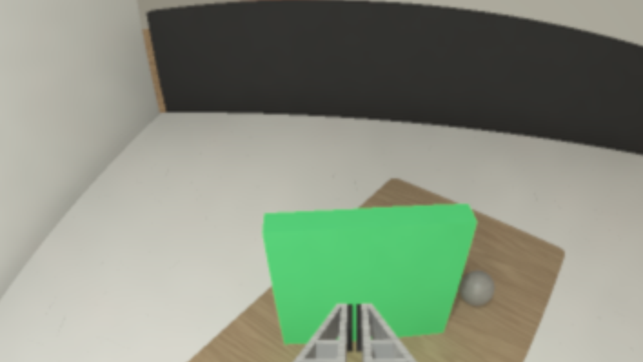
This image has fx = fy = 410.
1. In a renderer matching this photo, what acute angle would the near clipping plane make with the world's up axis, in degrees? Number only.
35
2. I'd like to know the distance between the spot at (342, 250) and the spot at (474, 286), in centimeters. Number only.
18
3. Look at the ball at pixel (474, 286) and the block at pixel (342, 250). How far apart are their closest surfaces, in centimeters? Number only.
3
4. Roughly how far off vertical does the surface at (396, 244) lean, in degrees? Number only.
0
